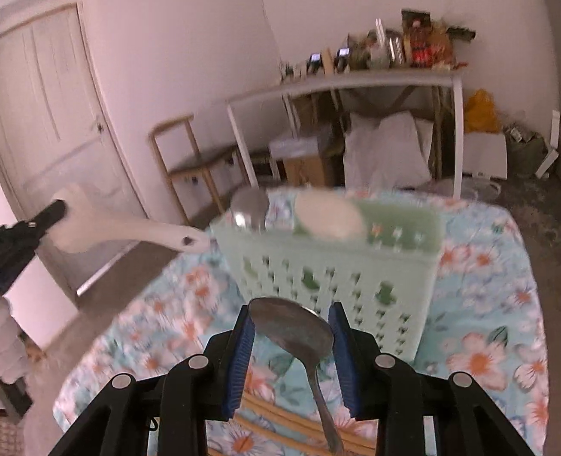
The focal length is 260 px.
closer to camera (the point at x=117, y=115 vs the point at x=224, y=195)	the point at x=117, y=115
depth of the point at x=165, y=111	1.61m
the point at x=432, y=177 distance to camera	1.42m
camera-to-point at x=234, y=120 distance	1.38m
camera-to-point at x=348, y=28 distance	1.73m
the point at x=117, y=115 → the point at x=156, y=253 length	0.98m
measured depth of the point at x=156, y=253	1.58m
